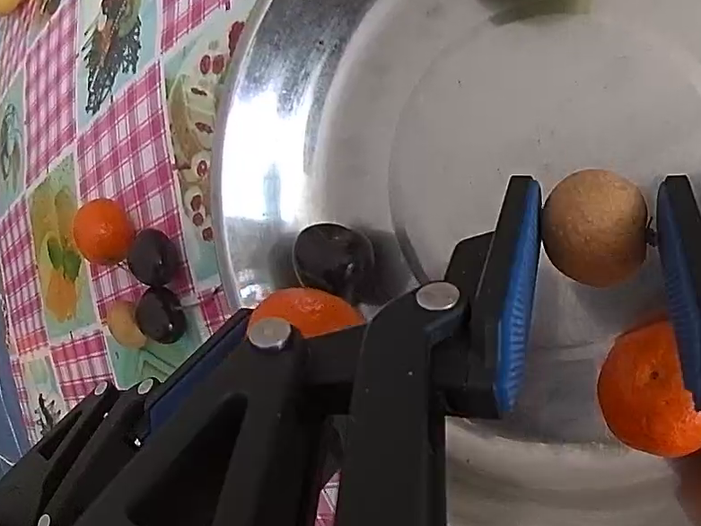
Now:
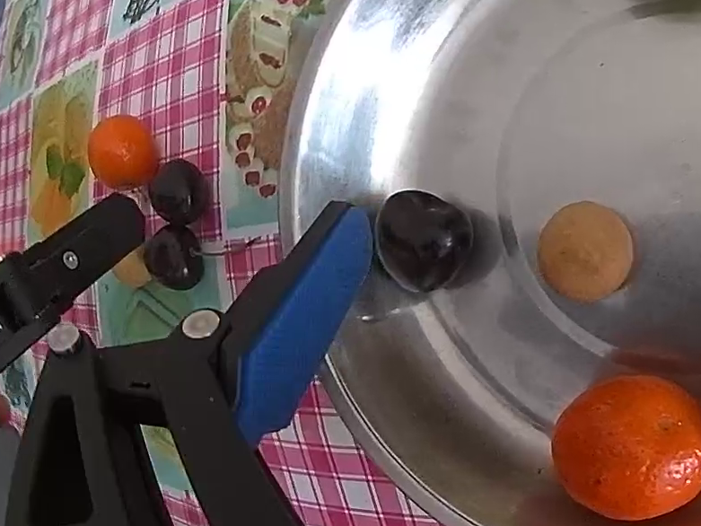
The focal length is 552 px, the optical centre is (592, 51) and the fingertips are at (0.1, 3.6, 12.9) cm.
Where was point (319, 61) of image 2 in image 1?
[225, 128]
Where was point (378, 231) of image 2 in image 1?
[295, 263]
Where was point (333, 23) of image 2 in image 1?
[231, 91]
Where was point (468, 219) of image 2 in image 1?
[368, 240]
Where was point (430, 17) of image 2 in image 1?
[313, 66]
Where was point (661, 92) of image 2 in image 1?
[516, 98]
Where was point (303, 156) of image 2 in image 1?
[224, 210]
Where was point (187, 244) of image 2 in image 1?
[168, 302]
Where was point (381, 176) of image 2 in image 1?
[292, 218]
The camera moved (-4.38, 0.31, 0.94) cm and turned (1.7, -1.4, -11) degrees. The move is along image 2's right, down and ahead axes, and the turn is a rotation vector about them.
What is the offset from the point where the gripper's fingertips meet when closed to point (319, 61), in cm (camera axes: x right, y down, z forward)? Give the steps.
In image 1: (225, 128)
Lens distortion: too large to triangulate
Depth by eye: about 15.3 cm
Right of the camera: about -8.3 cm
Down from the camera: about 0.3 cm
Offset = (right, down, depth) - fingertips = (-8.3, 0.3, 15.3) - (0.1, 3.6, 12.9) = (-8.4, -3.3, 2.4) cm
If I closed now, would that point be between the fingertips? no
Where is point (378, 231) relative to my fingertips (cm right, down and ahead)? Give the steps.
In image 1: (295, 263)
Lens distortion: too large to triangulate
Depth by eye: about 14.4 cm
Right of the camera: about -6.1 cm
Down from the camera: about 5.1 cm
Offset = (right, down, depth) - fingertips = (-6.1, 5.1, 14.4) - (0.1, 3.6, 12.9) = (-6.2, 1.5, 1.5) cm
If I closed now, would that point be between the fingertips? no
